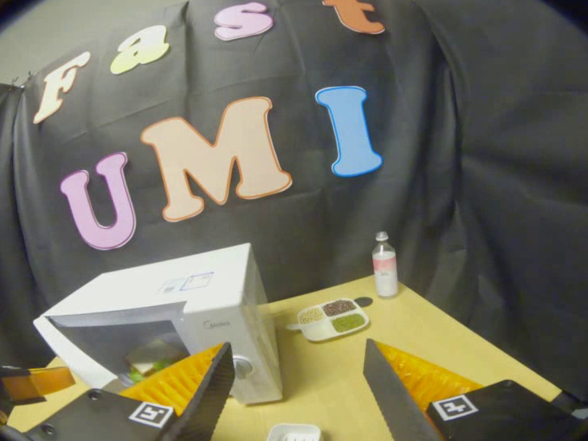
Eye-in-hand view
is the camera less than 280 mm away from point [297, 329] no
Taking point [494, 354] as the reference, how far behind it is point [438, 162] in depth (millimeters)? 418 mm
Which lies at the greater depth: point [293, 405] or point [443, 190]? point [443, 190]
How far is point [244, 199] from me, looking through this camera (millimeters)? 663 mm
